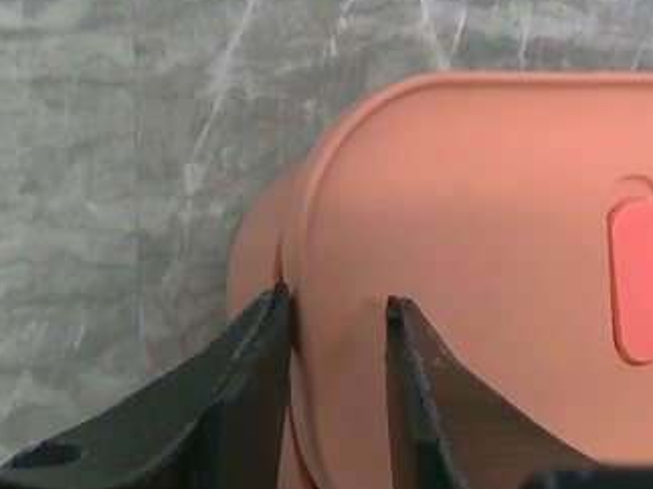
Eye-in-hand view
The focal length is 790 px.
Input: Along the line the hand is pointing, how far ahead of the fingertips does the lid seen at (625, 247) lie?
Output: approx. 35 mm
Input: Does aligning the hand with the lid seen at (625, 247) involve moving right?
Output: yep
